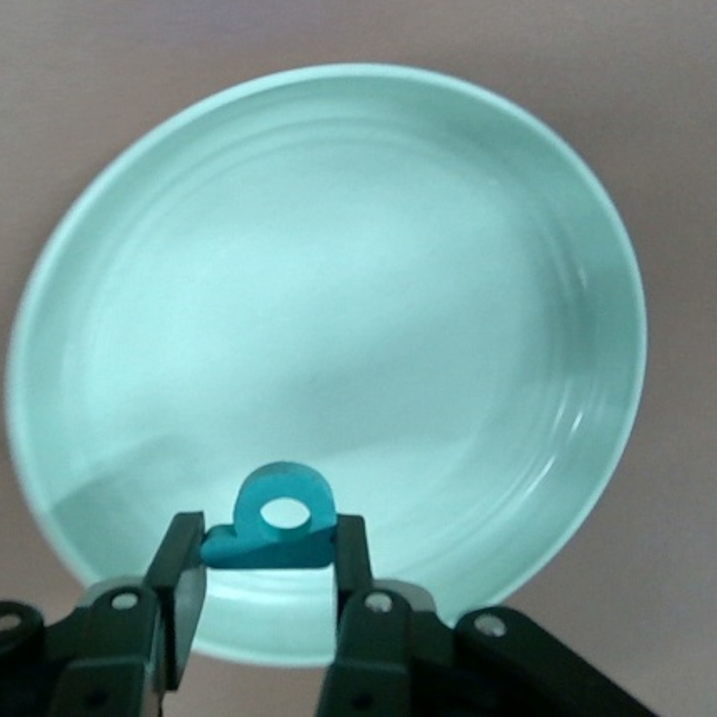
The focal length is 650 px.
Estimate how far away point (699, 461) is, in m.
0.27
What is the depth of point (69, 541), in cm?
19.5
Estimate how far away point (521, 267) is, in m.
0.22
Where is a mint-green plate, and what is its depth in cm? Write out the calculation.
Location: (349, 270)
Edge pixels: (22, 300), (642, 366)
Size in the image = sqrt((642 - 22)^2 + (366 - 300)^2) = 624 px
Actual size: about 19.4 cm
Depth = focal length * actual size / size in the image = 650 * 19.4 / 624 = 20.2 cm
